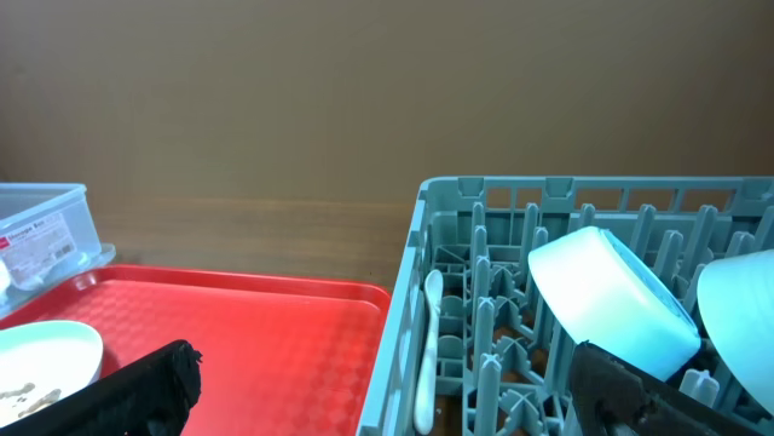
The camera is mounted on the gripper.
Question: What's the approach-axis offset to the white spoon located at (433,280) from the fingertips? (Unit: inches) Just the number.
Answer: 9.6

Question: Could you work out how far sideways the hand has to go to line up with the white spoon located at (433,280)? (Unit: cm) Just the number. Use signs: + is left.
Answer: -4.6

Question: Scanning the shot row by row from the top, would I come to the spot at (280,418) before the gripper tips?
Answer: no

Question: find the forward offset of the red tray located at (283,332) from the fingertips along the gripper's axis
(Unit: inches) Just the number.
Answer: 9.1

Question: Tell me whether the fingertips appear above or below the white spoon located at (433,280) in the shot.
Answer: below

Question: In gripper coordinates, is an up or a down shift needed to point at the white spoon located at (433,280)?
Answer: down

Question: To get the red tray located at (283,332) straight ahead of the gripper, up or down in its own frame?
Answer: down

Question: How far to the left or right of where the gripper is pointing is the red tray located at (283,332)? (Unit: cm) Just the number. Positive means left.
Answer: 10.0

